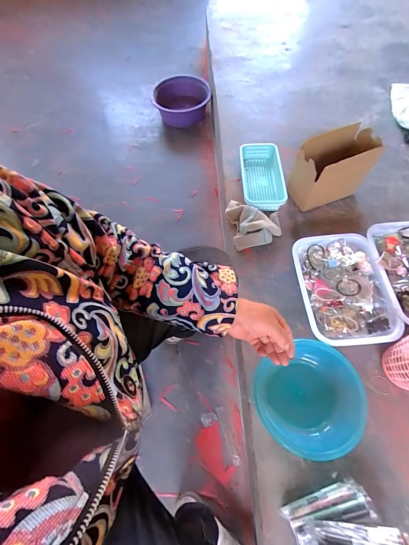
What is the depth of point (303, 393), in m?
0.520
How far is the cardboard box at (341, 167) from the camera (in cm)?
75.4
